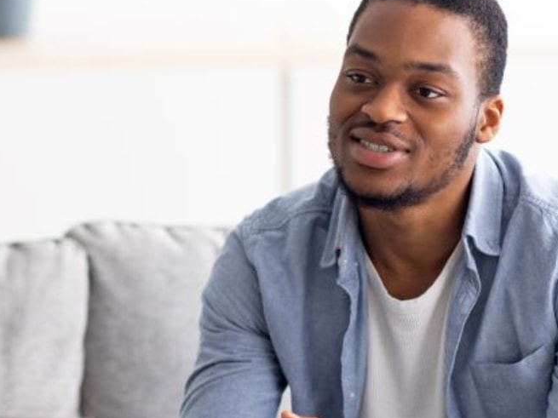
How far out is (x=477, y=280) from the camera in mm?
1930

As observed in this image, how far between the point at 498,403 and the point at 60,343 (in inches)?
22.9

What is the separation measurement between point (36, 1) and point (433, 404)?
6.15 feet

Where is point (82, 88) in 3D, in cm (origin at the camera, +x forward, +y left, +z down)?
(323, 37, -23)

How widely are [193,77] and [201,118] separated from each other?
0.26 ft

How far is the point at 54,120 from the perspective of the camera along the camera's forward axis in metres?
3.23

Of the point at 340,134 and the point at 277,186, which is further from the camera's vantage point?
the point at 277,186

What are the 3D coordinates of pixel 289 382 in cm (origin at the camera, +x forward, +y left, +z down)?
(201, -1, 20)

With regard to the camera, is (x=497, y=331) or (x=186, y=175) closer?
(x=497, y=331)

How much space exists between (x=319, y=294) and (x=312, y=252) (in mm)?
55

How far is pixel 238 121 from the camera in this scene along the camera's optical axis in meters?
3.34

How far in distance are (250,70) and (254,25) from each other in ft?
1.43

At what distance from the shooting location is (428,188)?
1.94 m

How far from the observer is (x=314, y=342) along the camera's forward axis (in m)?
2.01

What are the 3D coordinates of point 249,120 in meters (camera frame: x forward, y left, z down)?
(3.34, 0.06, -0.17)

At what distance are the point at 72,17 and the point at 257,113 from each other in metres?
0.53

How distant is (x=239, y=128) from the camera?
3.34 meters

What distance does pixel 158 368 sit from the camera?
2228 millimetres

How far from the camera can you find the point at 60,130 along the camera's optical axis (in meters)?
3.23

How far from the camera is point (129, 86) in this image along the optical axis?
10.7 ft

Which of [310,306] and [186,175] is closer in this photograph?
[310,306]
